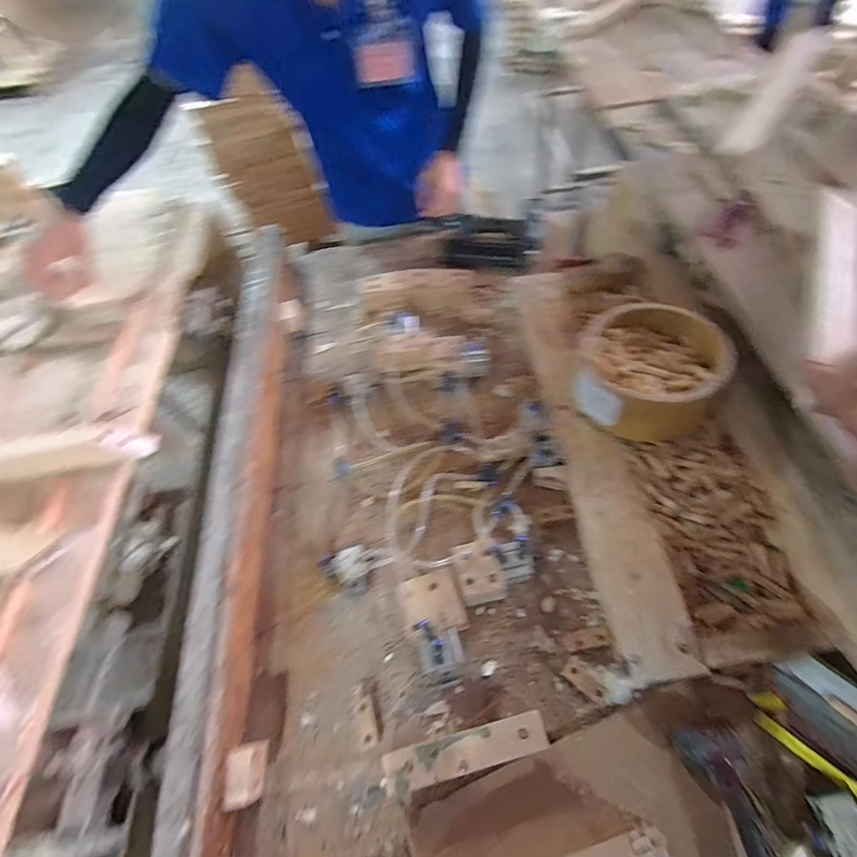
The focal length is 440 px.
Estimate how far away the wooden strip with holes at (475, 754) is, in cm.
56.6
